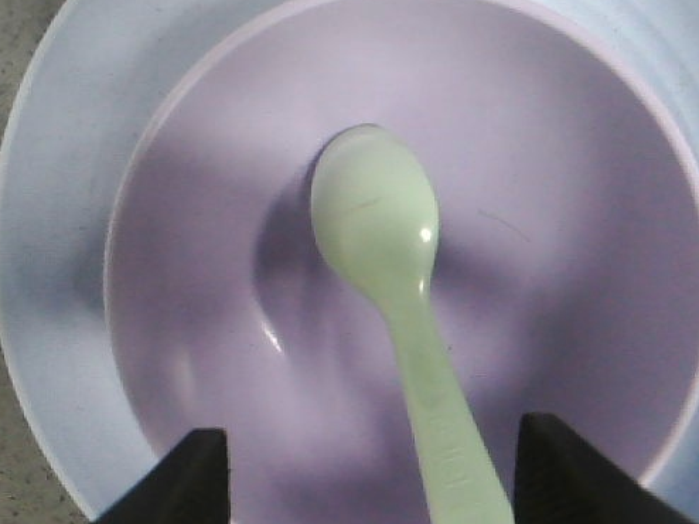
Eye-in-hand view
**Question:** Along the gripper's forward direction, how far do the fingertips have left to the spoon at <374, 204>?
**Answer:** approximately 3 inches

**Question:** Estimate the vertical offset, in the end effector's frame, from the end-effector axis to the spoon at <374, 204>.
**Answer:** up: 1 inch

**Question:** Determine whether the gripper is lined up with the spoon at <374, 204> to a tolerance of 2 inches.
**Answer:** yes

